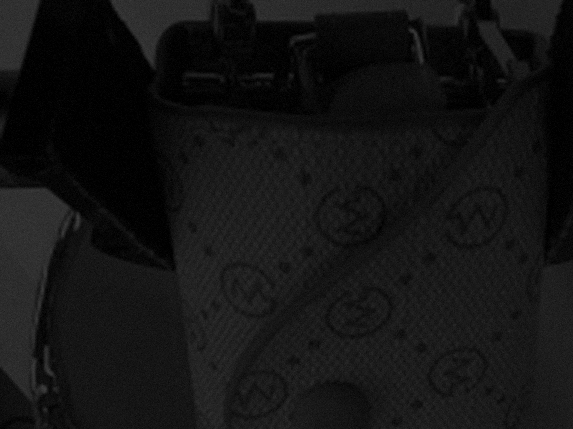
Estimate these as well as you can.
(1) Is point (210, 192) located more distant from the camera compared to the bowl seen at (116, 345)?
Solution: No.
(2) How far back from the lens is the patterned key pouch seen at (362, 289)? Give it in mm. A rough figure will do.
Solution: 89mm.
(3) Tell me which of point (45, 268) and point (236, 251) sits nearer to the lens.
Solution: Point (236, 251).
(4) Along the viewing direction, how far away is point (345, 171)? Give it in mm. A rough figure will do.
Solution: 84mm.
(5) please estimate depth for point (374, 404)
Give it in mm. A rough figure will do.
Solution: 97mm.
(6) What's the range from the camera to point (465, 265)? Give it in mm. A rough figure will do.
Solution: 88mm.
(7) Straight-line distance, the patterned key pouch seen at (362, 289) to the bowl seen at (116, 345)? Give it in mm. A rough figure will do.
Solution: 68mm.
